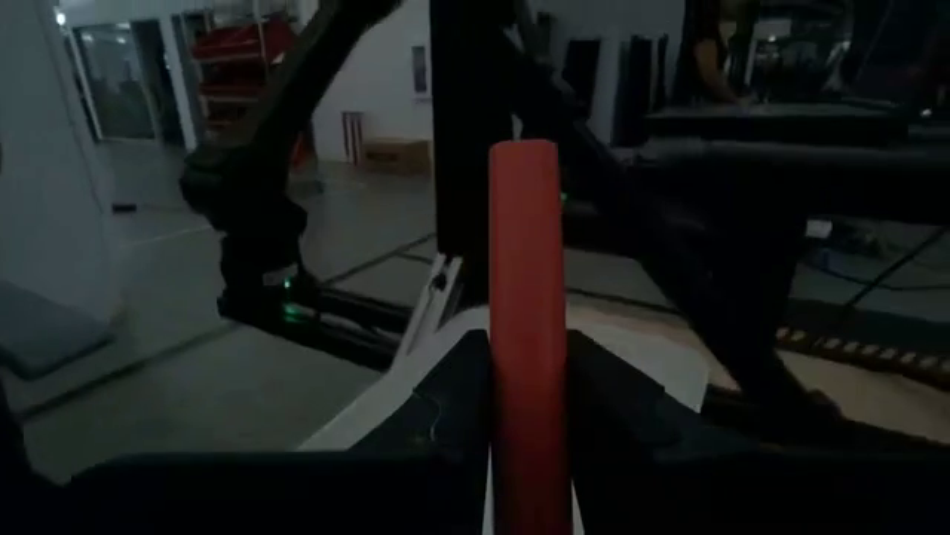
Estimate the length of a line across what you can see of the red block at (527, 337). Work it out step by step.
Physical size ≈ 1.5 cm
Endpoints: (489, 339), (566, 337)
Size in pixels = √((566 − 489)² + (339 − 337)²) = 77 px
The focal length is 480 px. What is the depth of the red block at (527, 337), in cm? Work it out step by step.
Distance from the camera = focal length × physical size ÷ size in pixels = 480 × 1.5 ÷ 77 = 9.4 cm
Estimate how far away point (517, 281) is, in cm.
9.3
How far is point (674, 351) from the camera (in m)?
0.247
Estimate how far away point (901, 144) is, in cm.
46.2
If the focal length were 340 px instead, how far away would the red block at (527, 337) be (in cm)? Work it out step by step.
Distance from the camera = focal length × physical size ÷ size in pixels = 340 × 1.5 ÷ 77 = 6.6 cm
